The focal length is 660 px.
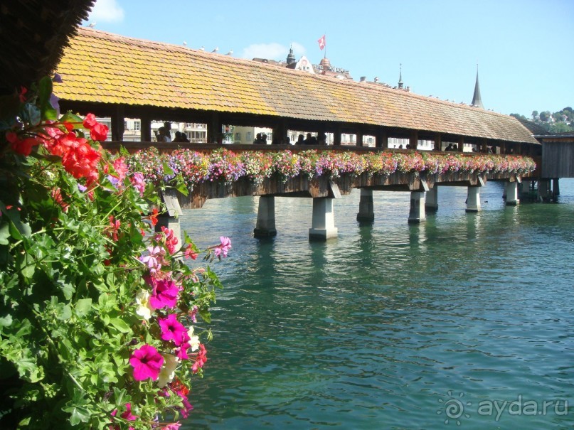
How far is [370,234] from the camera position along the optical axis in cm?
2038

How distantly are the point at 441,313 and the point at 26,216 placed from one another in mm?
8358

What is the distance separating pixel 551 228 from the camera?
889 inches

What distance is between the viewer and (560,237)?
2011cm

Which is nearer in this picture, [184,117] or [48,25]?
[48,25]

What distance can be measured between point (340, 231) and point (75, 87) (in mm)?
12120

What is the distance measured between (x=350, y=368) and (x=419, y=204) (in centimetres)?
1654

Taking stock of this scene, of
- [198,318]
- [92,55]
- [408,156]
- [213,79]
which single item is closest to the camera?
[198,318]

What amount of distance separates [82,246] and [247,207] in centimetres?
2834

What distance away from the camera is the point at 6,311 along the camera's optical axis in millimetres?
2424

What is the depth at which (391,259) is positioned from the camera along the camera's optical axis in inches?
614

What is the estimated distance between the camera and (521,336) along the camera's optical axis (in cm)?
888

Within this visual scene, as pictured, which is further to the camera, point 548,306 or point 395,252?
point 395,252

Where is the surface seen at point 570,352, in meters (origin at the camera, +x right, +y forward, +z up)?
(3.52, 8.23, -1.71)

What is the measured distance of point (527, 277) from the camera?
521 inches

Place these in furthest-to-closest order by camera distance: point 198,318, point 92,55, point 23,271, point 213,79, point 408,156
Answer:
point 408,156, point 213,79, point 92,55, point 198,318, point 23,271

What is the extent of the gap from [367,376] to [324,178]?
10.2 meters

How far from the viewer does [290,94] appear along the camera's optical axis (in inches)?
648

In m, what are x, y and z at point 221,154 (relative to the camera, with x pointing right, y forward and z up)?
(-1.30, 13.15, 1.20)

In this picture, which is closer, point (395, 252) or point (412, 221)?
point (395, 252)

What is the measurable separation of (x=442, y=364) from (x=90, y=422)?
5.75 metres

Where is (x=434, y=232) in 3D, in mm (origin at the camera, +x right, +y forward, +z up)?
(4714, 21062, -567)

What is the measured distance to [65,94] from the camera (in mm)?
10242
